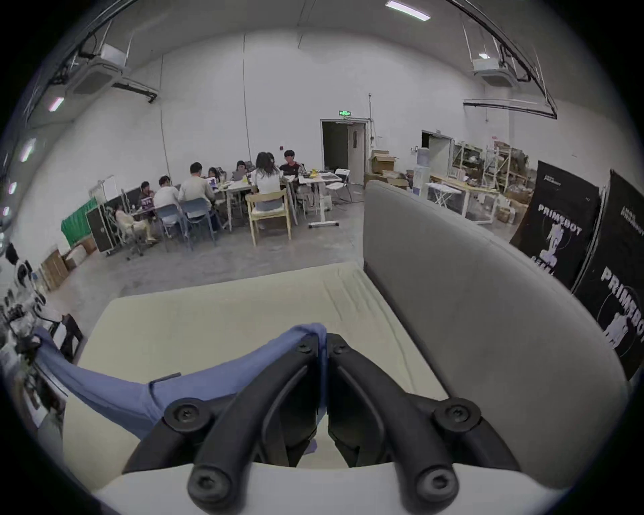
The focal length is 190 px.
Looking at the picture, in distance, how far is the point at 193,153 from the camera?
12.995 feet

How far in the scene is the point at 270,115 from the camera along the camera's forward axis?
406.5 centimetres

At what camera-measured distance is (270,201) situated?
2.42 meters

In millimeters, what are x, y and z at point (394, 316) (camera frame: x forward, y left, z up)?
(801, -329, -265)

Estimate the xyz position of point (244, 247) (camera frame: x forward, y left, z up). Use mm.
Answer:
(2533, 1089, 144)

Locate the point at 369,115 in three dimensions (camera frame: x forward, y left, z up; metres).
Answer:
(4.621, -1.442, 4.309)

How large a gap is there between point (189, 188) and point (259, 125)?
3.23 m

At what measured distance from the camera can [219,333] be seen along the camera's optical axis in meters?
0.75

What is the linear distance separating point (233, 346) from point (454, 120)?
9.27 m

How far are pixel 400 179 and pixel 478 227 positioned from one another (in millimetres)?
4779

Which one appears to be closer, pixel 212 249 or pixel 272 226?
pixel 212 249

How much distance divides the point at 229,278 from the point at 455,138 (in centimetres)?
895.4

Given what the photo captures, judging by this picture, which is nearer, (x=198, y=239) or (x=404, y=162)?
(x=198, y=239)

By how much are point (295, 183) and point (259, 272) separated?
1787mm

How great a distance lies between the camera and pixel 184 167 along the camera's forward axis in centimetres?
407.0

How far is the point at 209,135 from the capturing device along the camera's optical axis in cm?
387.4

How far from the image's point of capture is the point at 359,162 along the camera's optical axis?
18.824 ft

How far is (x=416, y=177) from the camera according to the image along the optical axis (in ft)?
12.45

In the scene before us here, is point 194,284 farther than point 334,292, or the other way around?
point 194,284

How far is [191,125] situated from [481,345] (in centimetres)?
636.9

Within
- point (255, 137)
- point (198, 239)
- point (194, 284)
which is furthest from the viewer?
point (255, 137)

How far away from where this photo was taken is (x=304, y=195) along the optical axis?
3.55m

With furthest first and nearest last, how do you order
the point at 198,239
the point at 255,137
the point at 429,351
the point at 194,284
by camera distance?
the point at 255,137
the point at 198,239
the point at 194,284
the point at 429,351
